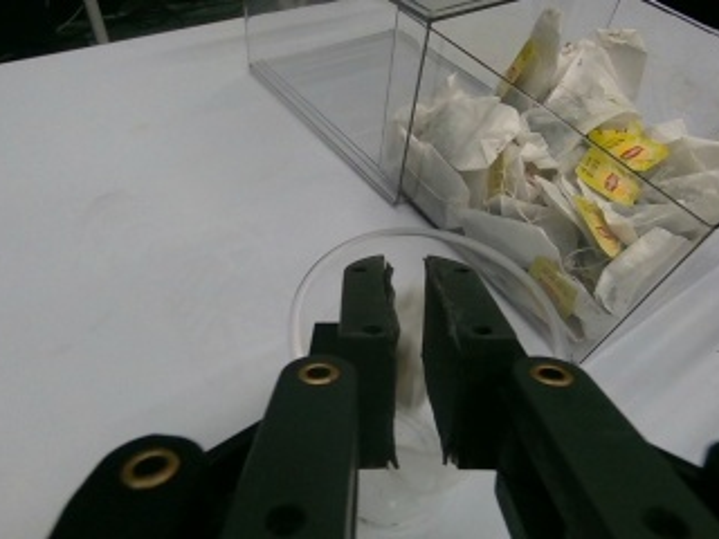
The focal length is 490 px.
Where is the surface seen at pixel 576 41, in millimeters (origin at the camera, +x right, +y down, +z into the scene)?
(128, -134, 286)

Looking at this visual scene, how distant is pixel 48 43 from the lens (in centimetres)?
147.0

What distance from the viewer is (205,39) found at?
410 mm

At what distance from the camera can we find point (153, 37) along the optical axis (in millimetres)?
407

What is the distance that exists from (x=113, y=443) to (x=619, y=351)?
0.231m

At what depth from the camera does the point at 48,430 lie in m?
0.191

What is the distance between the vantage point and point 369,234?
265 millimetres

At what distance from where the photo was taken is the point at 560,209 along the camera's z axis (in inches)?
8.25

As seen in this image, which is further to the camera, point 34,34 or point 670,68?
point 34,34

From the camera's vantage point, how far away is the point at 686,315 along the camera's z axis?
0.842 ft

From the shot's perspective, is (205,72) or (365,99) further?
(205,72)

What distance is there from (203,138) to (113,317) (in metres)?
0.145

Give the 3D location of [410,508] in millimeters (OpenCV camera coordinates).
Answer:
(19, 89, 181)

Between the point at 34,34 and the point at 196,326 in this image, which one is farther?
the point at 34,34

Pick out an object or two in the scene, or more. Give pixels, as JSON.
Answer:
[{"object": "clear box", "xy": [353, 90]}, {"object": "small clear cup", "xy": [322, 277]}]

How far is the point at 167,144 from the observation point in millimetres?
314

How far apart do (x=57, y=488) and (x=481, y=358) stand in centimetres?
17.9

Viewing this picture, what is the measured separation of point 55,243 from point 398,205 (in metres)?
0.189
